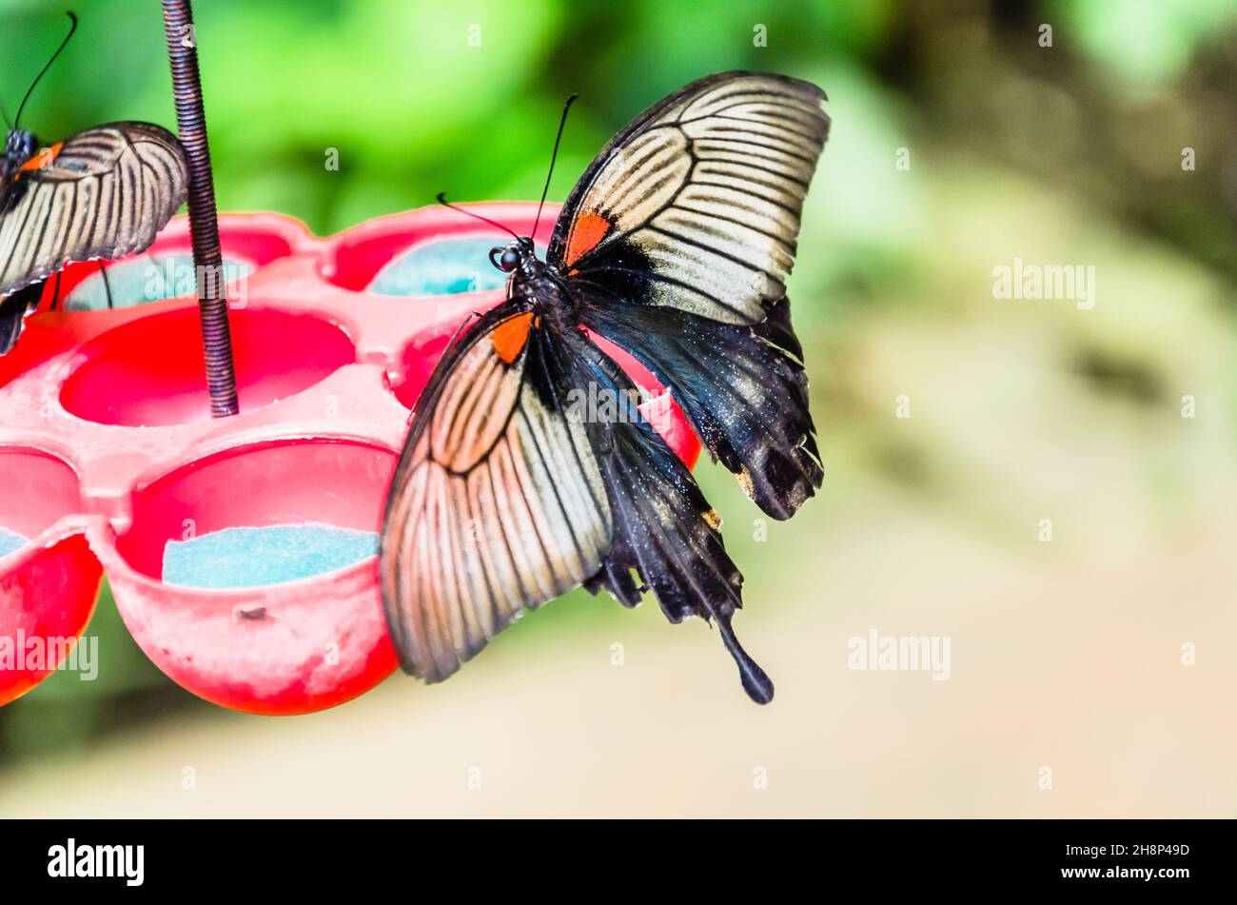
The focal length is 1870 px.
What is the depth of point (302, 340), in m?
0.378
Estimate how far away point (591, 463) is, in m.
0.310
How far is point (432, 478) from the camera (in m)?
0.296
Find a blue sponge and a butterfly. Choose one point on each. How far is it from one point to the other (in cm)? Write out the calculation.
Blue sponge: at (263, 554), depth ~ 31.9 cm
Butterfly: at (607, 467), depth ~ 31.4 cm
Gap across the image ~ 6.1 cm
Depth gap = 31.9 - 31.4 = 0.5 cm
Straight-line distance = sqrt(gap across the image**2 + depth gap**2) = sqrt(6.1**2 + 0.5**2) = 6.1 cm
